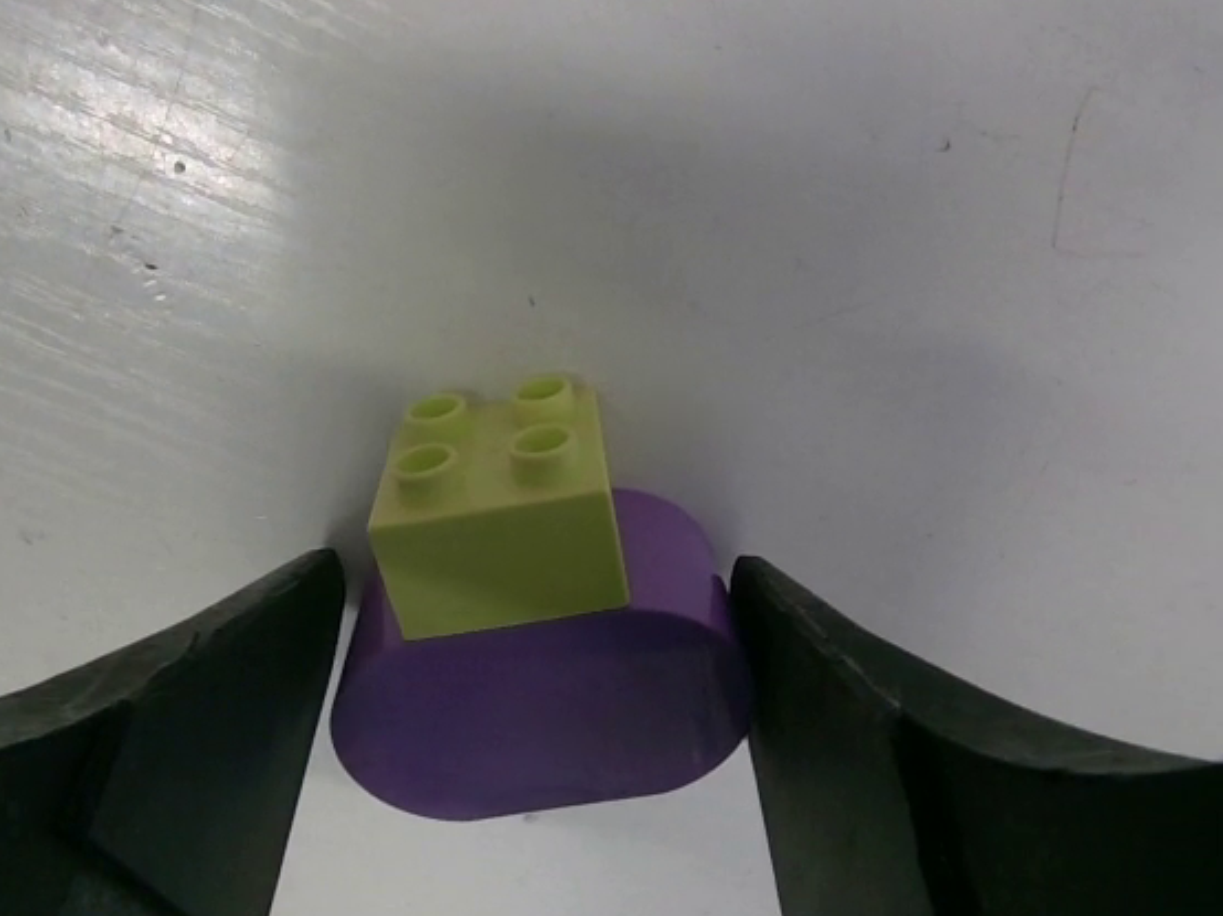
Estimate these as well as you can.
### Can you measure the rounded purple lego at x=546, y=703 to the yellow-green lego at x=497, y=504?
1.3 inches

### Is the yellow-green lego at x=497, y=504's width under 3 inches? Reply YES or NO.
YES

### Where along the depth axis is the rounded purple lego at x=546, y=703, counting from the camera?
4.9 inches

